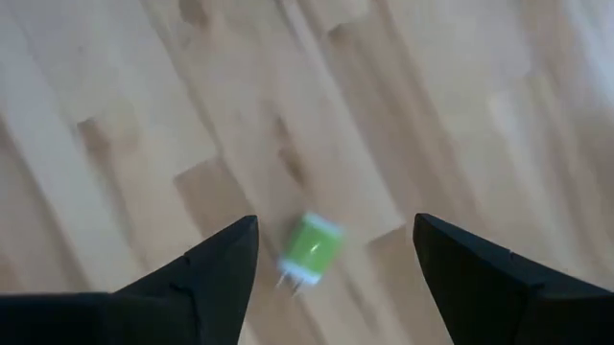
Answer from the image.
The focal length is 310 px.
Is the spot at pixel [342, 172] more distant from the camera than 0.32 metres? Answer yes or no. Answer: No
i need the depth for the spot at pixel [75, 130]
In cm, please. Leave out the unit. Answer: 21.8
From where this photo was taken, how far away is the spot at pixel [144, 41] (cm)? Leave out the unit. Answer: 21.4
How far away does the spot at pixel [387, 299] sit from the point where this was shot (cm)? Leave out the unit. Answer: 22.2
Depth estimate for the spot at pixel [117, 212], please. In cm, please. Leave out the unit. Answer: 22.1
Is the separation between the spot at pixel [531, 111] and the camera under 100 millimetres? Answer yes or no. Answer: No
